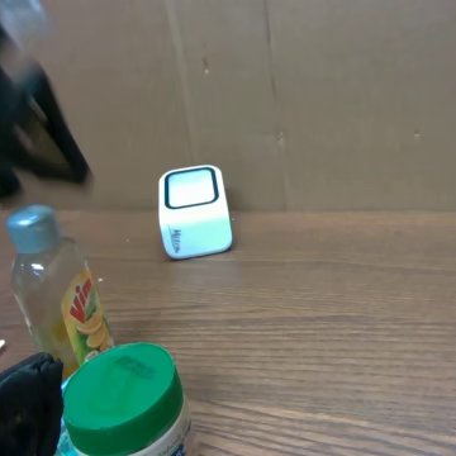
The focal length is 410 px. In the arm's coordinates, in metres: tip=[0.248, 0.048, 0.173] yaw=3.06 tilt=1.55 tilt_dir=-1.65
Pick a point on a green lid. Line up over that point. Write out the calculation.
Green lid: pixel (123, 397)
Where the gripper would land: below the image
Error right in the image ≈ -0.098 m
Error up in the image ≈ 0.093 m
Image right, in the arm's axes = (cos(yaw), sin(yaw)) = (cos(3.06), sin(3.06)) = (-0.997, 0.082)
Image up, in the arm's axes = (-sin(yaw), cos(yaw)) = (-0.082, -0.997)
Move = error right × image right + error up × image up = -0.098 × (-0.997, 0.082) + 0.093 × (-0.082, -0.997) = (0.090, -0.101) m
New position = tip + move = (0.248, 0.048) + (0.090, -0.101) = (0.338, -0.053) m
Distance to move = √(0.090² + (-0.101)²) = 0.135 m
Lined up to begin with (within 0.02 m)? 0.135 ≥ 0.02, so no
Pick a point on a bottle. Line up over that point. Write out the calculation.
Bottle: pixel (52, 280)
Where the gripper would land: below the image
Error right in the image ≈ -0.167 m
Error up in the image ≈ 0.171 m
Image right, in the arm's axes = (cos(yaw), sin(yaw)) = (cos(3.06), sin(3.06)) = (-0.997, 0.082)
Image up, in the arm's axes = (-sin(yaw), cos(yaw)) = (-0.082, -0.997)
Move = error right × image right + error up × image up = -0.167 × (-0.997, 0.082) + 0.171 × (-0.082, -0.997) = (0.152, -0.184) m
New position = tip + move = (0.248, 0.048) + (0.152, -0.184) = (0.400, -0.136) m
Distance to move = √(0.152² + (-0.184)²) = 0.239 m
Lined up to begin with (within 0.02 m)? 0.239 ≥ 0.02, so no
